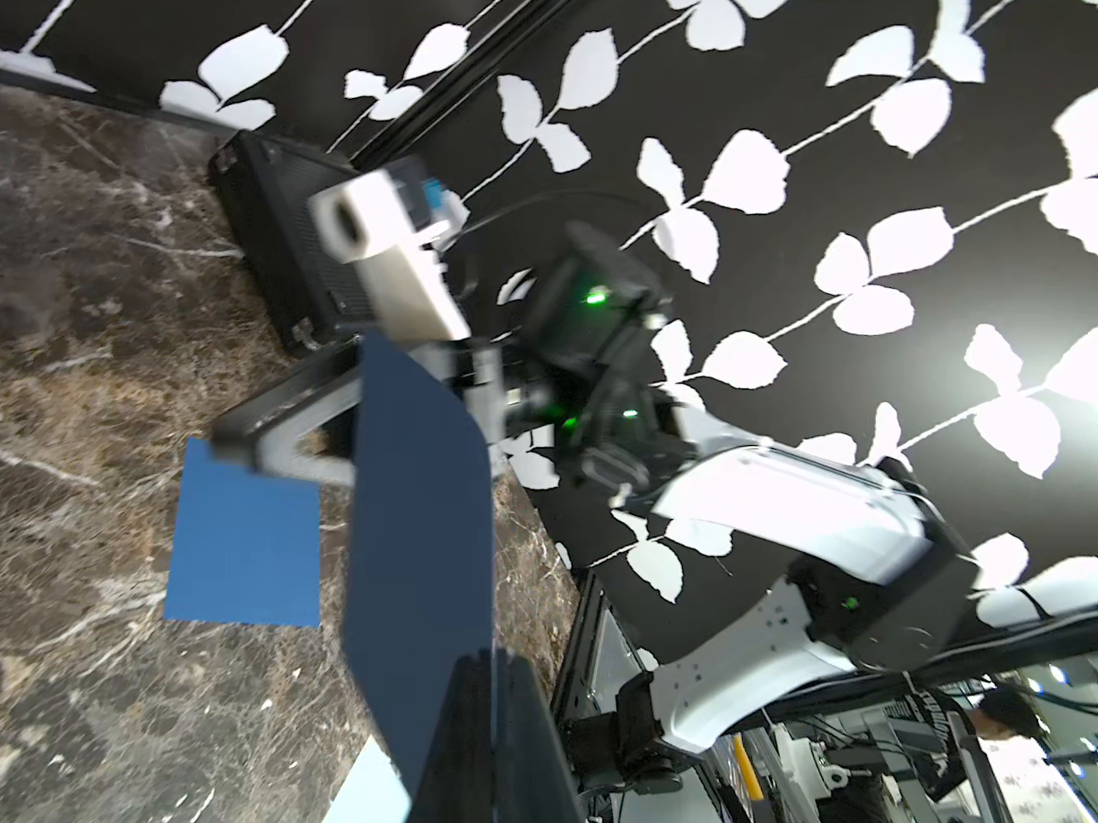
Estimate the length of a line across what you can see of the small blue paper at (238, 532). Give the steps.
Actual size: about 11.0 cm
Edge pixels: (175, 528), (318, 538)
Apparent size = sqrt((318 - 175)^2 + (538 - 528)^2) = 143 px
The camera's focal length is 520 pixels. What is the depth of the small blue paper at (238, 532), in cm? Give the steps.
Distance from the camera = focal length * actual size / apparent size = 520 * 11.0 / 143 = 40.0 cm
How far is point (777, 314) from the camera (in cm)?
72.4
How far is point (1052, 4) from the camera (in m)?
0.567
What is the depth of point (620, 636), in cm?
86.4
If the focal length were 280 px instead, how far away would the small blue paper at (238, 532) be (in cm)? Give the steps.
Distance from the camera = focal length * actual size / apparent size = 280 * 11.0 / 143 = 21.5 cm
